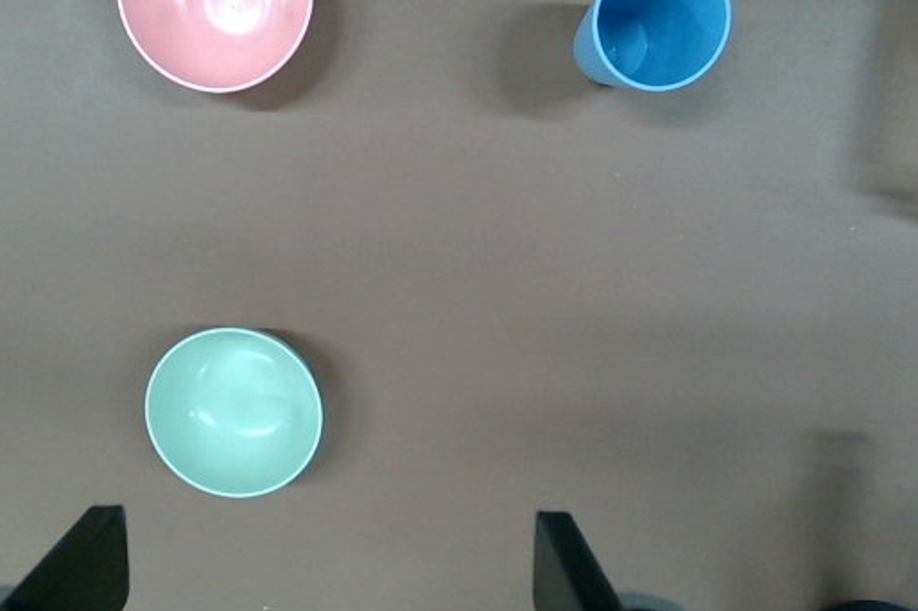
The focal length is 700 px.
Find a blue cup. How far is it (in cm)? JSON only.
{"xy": [658, 18], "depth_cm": 48.5}
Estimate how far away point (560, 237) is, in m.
0.544
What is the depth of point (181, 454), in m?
0.543
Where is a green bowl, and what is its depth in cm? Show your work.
Pixel: (232, 395)
Endpoints: (146, 413), (321, 413)
Size in pixels = 321 - 146 = 175 px
True size ~ 13.5 cm
Depth = focal length * true size / size in pixels = 700 * 13.5 / 175 = 54.0 cm
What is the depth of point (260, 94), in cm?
53.5
